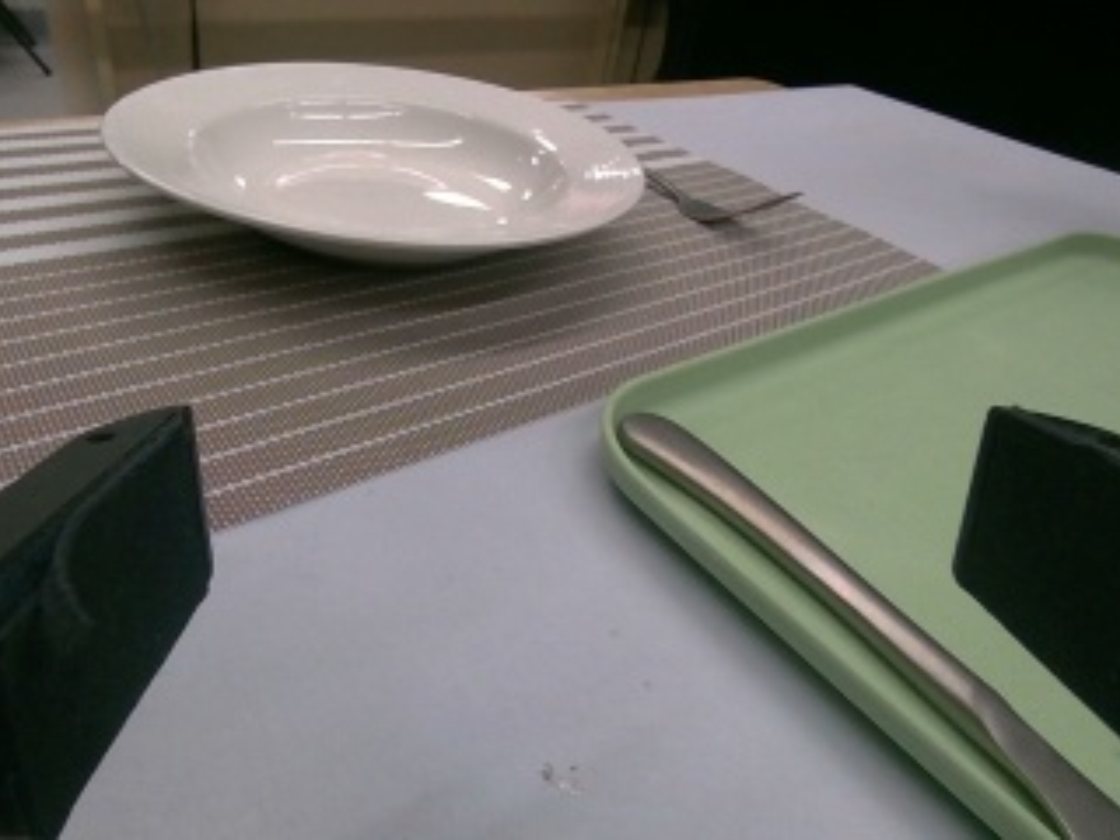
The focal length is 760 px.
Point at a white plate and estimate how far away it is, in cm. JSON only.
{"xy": [411, 166], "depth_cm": 35.9}
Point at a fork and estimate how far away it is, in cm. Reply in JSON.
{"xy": [698, 208], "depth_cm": 38.4}
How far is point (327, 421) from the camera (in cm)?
21.4
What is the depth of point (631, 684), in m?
0.159
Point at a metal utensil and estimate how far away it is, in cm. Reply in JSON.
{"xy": [656, 442], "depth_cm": 20.9}
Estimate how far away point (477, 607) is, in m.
0.170
